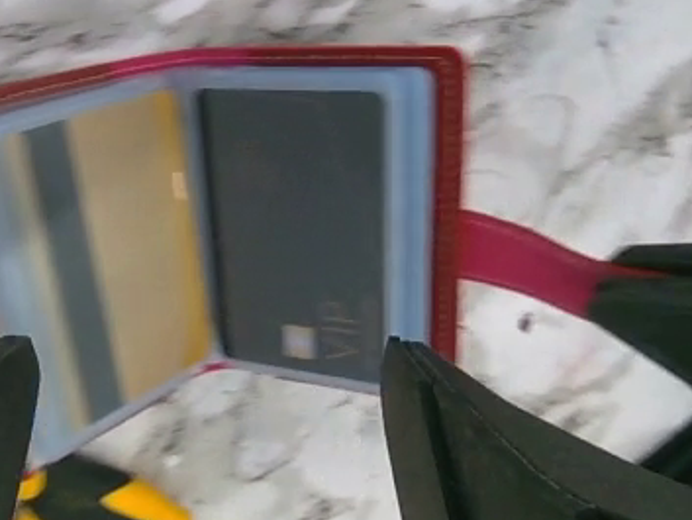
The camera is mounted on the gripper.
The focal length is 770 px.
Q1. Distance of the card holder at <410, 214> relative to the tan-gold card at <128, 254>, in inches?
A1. 3.1 in

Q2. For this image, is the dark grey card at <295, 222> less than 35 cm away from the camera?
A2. Yes

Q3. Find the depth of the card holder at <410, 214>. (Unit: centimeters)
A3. 19.8 cm

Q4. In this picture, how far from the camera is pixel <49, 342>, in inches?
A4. 7.7 in

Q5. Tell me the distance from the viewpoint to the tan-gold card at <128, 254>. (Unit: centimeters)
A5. 20.8 cm

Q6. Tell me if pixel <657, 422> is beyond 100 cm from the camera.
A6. No

